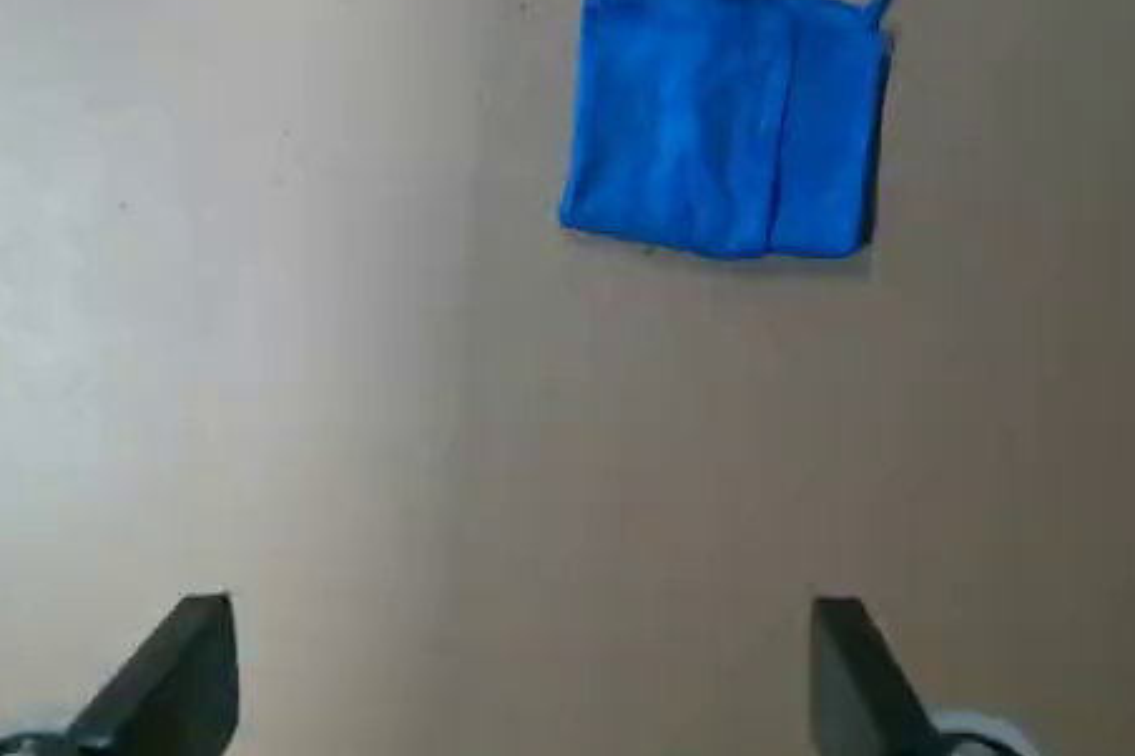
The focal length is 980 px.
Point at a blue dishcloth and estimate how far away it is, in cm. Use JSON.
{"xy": [726, 104], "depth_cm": 55.4}
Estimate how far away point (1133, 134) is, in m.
0.558
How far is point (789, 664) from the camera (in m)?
0.612
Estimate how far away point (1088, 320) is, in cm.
57.5
